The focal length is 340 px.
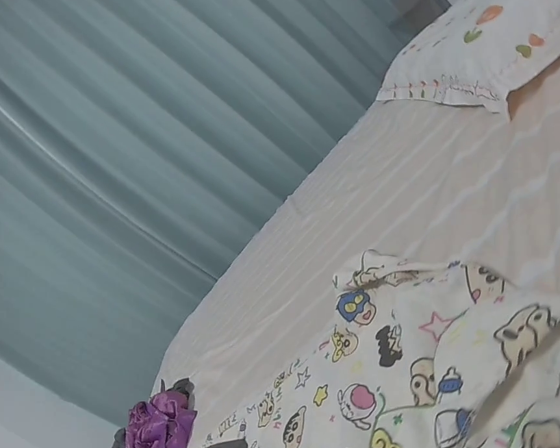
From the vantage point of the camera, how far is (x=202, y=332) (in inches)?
44.44

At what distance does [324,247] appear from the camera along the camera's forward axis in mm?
610

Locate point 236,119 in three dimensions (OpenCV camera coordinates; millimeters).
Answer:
(-208, -464, 1561)

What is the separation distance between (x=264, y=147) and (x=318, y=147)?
245 mm

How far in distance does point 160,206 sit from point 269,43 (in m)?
0.893

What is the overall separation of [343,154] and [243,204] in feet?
2.506

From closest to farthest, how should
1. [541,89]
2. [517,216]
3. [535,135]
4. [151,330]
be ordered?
[517,216] → [535,135] → [541,89] → [151,330]

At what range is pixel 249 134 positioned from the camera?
1577mm

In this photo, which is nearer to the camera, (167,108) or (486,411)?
(486,411)

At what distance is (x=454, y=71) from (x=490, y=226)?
0.329 metres

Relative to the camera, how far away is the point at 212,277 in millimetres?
1810

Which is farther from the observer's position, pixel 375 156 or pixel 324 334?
pixel 375 156

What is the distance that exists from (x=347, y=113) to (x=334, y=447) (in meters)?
1.468

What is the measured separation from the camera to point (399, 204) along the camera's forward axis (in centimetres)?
45.8

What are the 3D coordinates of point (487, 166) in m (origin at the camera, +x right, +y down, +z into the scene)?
(0.223, -0.072, 0.325)

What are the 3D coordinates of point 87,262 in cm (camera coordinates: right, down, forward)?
(-106.3, 17.5, 182.7)

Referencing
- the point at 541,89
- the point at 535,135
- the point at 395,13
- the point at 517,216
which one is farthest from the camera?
the point at 395,13

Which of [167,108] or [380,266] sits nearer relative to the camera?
[380,266]

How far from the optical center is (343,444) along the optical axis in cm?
23.6

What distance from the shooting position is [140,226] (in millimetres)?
1748

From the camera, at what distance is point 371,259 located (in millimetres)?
348

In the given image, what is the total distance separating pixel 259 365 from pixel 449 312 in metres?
0.372

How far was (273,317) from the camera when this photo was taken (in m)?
0.602
